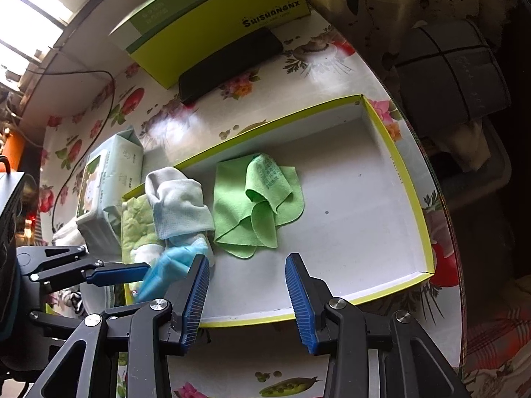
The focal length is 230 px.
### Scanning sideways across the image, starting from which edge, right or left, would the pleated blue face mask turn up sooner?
left

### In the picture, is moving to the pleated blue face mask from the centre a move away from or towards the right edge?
away from

